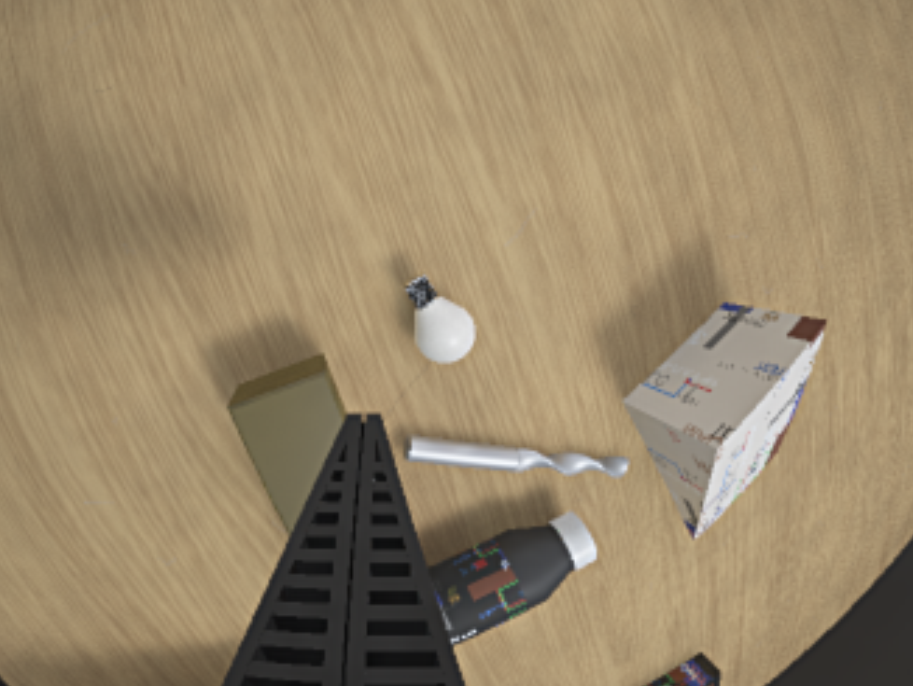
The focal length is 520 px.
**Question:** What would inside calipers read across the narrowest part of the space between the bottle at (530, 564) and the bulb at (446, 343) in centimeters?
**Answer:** 10

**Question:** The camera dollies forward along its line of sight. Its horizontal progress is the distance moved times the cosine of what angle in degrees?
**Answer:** 71

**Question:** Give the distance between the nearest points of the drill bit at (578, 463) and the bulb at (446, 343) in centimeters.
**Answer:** 4

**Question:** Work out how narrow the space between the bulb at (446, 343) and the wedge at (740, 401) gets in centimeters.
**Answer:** 10

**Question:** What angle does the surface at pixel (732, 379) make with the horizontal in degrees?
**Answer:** 90

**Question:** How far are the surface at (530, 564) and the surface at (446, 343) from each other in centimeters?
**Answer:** 12

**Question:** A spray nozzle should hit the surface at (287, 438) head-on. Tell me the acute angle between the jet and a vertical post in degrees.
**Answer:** 0

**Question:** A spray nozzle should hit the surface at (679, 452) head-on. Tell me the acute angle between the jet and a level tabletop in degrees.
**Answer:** 0

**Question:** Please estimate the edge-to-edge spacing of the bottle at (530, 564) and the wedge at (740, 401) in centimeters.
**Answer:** 6

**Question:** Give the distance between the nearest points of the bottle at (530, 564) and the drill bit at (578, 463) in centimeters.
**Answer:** 2

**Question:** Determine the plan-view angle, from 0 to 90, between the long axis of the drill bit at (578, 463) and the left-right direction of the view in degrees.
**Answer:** 13

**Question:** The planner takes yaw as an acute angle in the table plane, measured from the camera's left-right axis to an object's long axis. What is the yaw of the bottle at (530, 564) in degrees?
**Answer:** 21

